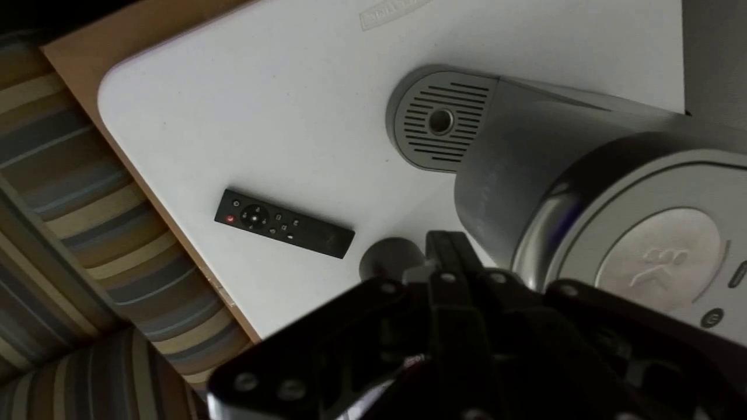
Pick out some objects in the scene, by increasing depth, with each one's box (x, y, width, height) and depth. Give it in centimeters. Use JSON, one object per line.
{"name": "black remote control", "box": [215, 190, 140, 68], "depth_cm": 46.6}
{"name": "striped sofa", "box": [0, 33, 250, 387], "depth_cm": 77.6}

